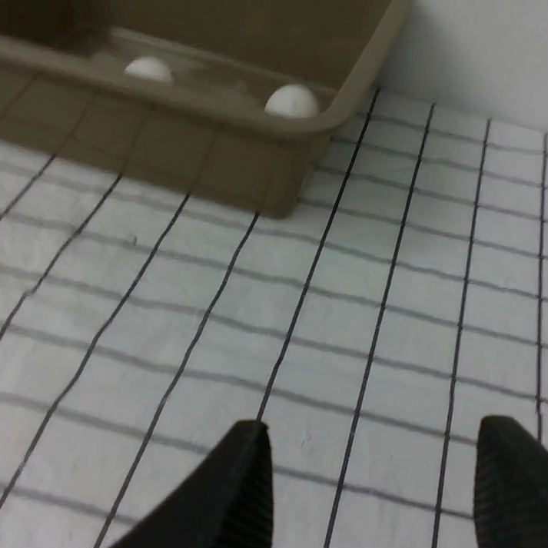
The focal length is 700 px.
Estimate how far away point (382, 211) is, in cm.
48.0
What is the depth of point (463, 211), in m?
0.49
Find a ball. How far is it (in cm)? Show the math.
Pixel: (292, 102)
Opposite edges: (267, 101), (317, 101)
Span in pixels = 317 - 267 = 50 px
Real span ≈ 3.5 cm
Distance = focal length · real span / span in pixels = 700 · 3.5 / 50 = 49.0 cm
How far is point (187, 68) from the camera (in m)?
0.57
